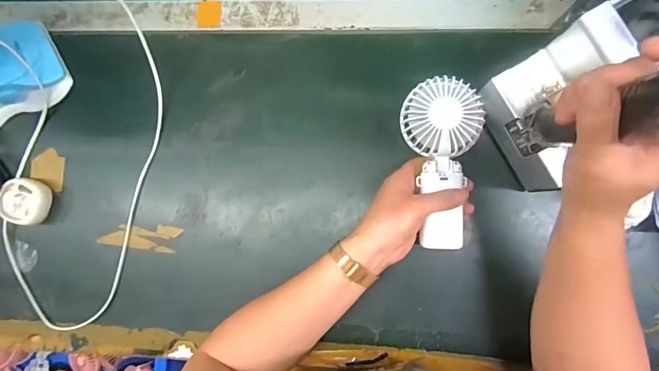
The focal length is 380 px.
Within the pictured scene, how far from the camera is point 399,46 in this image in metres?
0.45

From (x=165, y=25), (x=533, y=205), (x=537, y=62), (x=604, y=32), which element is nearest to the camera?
(x=604, y=32)

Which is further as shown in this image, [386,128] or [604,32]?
[386,128]

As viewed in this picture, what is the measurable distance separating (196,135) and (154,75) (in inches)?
3.21

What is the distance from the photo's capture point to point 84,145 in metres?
0.50

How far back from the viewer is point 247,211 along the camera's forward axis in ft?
1.52

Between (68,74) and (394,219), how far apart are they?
0.44 metres

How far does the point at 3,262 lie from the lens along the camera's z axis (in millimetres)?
482

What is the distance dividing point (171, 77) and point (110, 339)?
1.072 ft

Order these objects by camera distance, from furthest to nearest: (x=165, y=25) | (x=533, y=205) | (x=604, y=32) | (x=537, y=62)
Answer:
(x=165, y=25)
(x=533, y=205)
(x=537, y=62)
(x=604, y=32)

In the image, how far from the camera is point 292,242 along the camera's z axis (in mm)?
453

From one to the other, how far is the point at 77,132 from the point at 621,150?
0.57 m

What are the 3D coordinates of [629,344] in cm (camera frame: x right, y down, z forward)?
(25.3, 13.4, 31.7)

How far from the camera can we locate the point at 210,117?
473mm

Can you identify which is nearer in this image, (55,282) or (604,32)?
(604,32)

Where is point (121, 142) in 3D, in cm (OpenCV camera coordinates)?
(-27.4, -5.6, 50.7)

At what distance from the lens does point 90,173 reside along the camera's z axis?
0.49 metres

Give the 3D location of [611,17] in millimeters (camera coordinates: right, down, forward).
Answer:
(221, -132, 294)

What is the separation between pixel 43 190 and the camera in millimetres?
475

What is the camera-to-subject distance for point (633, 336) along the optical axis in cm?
31.7

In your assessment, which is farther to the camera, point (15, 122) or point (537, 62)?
point (15, 122)

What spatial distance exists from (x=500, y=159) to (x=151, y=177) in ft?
1.38

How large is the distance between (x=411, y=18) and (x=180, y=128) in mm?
311
